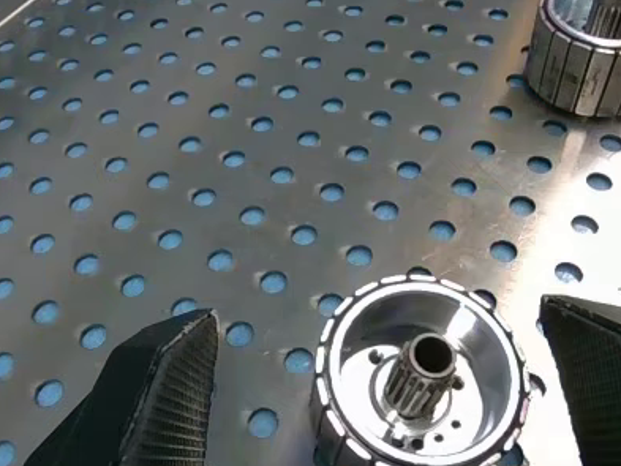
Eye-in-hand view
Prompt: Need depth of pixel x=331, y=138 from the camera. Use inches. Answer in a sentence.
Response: The distance from the camera to pixel x=331, y=138 is 7.8 inches.

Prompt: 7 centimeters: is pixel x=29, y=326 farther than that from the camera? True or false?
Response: True

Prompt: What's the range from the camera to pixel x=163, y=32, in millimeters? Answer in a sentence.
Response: Pixel x=163, y=32 sits 240 millimeters from the camera.

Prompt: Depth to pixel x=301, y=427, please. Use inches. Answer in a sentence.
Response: Relative to the camera, pixel x=301, y=427 sits at a depth of 5.4 inches.

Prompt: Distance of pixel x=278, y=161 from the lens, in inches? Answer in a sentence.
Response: The distance from the camera to pixel x=278, y=161 is 7.6 inches.

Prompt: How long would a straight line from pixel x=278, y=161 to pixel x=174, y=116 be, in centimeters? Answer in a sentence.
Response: The estimated distance from pixel x=174, y=116 to pixel x=278, y=161 is 4.3 centimeters.

